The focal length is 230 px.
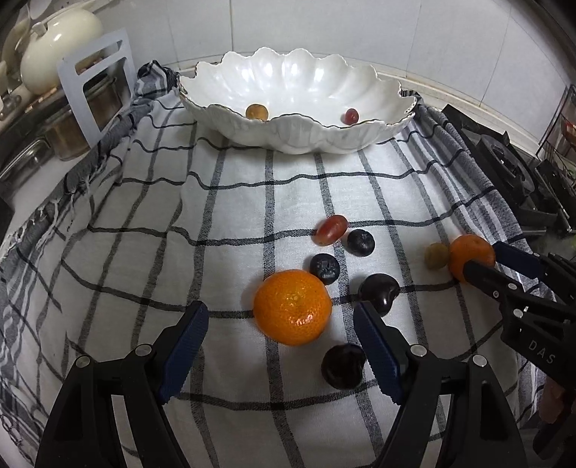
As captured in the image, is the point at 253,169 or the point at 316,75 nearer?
the point at 253,169

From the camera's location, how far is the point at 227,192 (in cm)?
20.1

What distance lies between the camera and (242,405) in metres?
0.110

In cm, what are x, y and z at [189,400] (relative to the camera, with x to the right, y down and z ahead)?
(-6.0, 10.2, 10.7)

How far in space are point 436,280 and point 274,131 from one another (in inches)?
7.10

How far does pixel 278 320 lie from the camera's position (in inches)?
4.54

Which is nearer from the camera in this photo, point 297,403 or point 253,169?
point 297,403

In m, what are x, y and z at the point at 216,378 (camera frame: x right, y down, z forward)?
(-0.043, 0.088, 0.118)

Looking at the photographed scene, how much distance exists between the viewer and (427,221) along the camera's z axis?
0.644 ft

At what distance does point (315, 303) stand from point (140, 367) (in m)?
0.090

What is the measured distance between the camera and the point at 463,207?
0.194 metres

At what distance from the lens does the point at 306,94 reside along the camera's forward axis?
0.316m

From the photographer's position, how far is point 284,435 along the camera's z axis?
101mm

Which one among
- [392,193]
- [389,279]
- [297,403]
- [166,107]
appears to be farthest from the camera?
[166,107]

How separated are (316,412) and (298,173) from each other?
7.83 inches

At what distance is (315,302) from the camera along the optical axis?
12.0 cm

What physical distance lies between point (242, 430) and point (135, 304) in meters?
0.116

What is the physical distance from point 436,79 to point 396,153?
32.9 cm

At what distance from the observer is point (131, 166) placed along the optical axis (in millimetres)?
216

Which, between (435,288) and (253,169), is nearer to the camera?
(435,288)

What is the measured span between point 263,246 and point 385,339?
115 mm

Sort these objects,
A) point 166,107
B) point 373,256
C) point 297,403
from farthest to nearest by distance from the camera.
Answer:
point 166,107 → point 373,256 → point 297,403

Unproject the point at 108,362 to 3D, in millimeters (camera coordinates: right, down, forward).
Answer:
(-69, 49, 59)
